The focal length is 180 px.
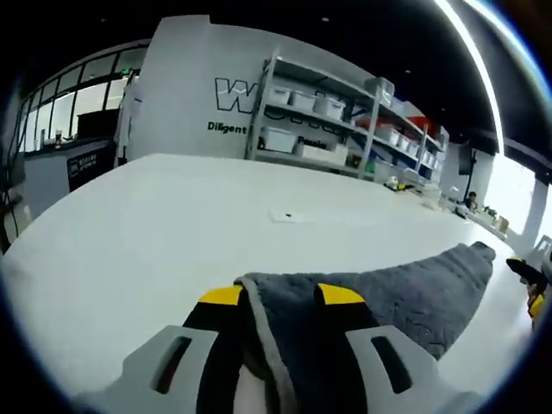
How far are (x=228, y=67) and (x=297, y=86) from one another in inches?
40.01

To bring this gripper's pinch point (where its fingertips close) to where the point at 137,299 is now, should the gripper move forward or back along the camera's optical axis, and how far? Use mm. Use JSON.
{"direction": "back", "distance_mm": 23}

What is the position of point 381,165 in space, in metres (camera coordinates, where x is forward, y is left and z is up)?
(1.914, -1.221, 0.492)

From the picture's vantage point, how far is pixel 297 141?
8.530 ft

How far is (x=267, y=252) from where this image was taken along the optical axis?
21.2cm

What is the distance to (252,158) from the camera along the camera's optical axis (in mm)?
1921

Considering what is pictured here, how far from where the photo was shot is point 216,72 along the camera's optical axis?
1862 mm

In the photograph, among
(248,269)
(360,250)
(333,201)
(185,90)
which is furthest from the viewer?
(185,90)

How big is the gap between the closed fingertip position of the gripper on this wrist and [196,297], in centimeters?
7.2

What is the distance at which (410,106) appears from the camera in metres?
2.953

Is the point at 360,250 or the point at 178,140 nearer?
the point at 360,250

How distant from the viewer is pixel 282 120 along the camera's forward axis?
2.408 m

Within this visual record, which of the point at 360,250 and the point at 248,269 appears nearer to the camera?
the point at 248,269

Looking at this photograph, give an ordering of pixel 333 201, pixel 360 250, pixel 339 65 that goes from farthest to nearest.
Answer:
pixel 339 65
pixel 333 201
pixel 360 250

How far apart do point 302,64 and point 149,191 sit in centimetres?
212.7

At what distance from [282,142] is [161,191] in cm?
202.0

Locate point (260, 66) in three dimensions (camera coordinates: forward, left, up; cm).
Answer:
(201.0, 26.2, 194.8)

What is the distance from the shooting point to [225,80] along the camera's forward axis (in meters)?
1.961

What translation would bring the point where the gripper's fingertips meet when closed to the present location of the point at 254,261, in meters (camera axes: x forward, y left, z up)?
(0.067, 0.024, -0.010)

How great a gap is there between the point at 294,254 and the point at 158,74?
108.08 inches

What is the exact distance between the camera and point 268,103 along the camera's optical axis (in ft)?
5.832

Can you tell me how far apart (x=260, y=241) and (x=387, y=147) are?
3.641 meters

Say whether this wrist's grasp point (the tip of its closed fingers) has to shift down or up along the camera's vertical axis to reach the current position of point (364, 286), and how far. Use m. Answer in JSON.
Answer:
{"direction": "down", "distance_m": 0.029}

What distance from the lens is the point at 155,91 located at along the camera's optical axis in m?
1.629

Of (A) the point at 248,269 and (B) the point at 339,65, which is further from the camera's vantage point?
(B) the point at 339,65

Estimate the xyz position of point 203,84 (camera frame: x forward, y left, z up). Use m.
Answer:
(1.876, 1.000, 1.614)

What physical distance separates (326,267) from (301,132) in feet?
8.678
